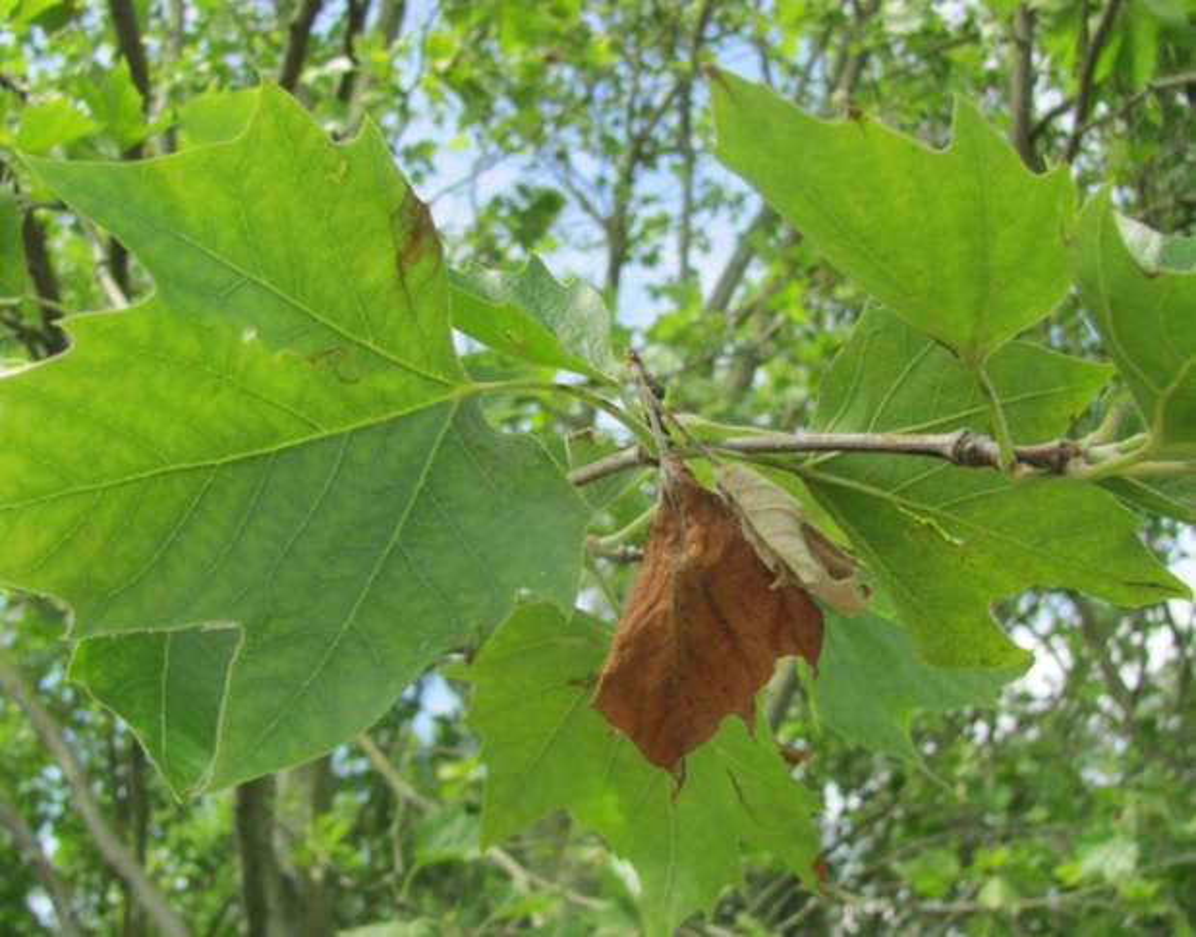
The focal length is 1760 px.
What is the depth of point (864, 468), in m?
0.518
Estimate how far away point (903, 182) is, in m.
0.439
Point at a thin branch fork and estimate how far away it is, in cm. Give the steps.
Position in the image: (862, 441)
Endpoints: (569, 476), (1075, 445)
Apparent span = √((1075 - 569)² + (476 - 445)²) = 507 px
Actual span ≈ 13.7 cm
Depth = focal length · actual span / apparent span = 1760 · 13.7 / 507 = 47.6 cm
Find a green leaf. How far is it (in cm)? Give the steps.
Position in the image: (911, 211)
Endpoints: (713, 103), (1065, 292)
Apparent span = √((1065 - 713)² + (292 - 103)²) = 400 px
Actual span ≈ 10.0 cm
Depth = focal length · actual span / apparent span = 1760 · 10.0 / 400 = 44.0 cm
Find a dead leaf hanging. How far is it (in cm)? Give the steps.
Position in the image: (700, 628)
Endpoints: (665, 767), (723, 501)
Apparent span = √((723 - 665)² + (767 - 501)²) = 272 px
Actual span ≈ 7.4 cm
Depth = focal length · actual span / apparent span = 1760 · 7.4 / 272 = 47.9 cm
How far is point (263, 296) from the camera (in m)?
0.480
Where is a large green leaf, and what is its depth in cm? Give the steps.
Position in the image: (267, 458)
Endpoints: (261, 93), (284, 760)
Apparent span = √((284 - 261)² + (760 - 93)²) = 667 px
Actual span ≈ 18.1 cm
Depth = focal length · actual span / apparent span = 1760 · 18.1 / 667 = 47.8 cm
